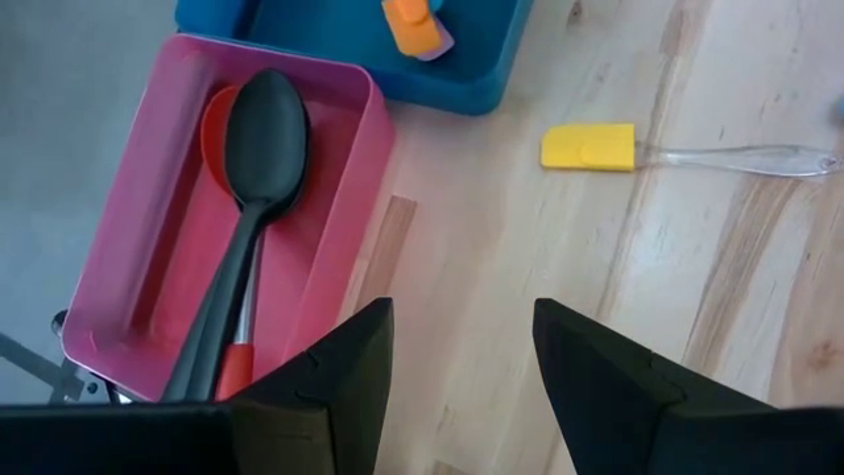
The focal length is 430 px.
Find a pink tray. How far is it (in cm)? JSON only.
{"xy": [168, 215], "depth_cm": 36.5}
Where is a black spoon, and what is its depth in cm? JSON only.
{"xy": [268, 119], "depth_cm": 31.7}
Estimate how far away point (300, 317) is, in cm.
26.8
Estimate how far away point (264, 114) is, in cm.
31.7
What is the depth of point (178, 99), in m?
0.343
